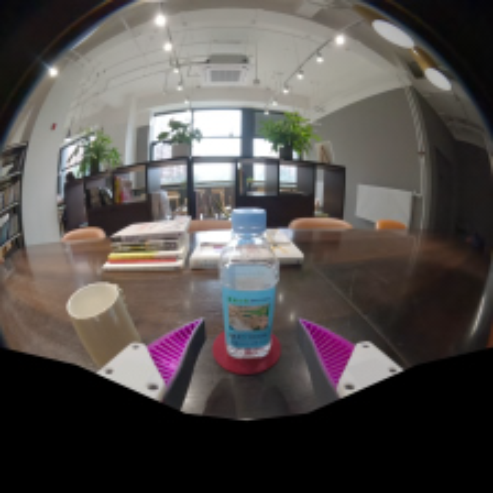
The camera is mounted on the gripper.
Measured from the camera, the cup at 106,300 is 18 centimetres away.
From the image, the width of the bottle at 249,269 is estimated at 5 centimetres.
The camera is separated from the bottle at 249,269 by 17 centimetres.
